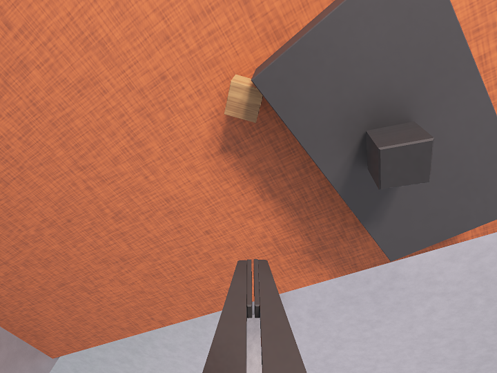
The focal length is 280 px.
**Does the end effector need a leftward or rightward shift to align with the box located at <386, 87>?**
right

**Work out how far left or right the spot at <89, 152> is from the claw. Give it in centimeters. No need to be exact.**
left: 19

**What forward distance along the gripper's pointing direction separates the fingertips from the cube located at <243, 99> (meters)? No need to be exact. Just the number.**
0.15

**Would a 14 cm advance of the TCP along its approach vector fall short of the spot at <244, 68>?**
yes

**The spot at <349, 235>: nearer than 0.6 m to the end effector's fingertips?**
yes

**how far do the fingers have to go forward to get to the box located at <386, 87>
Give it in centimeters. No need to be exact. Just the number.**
11

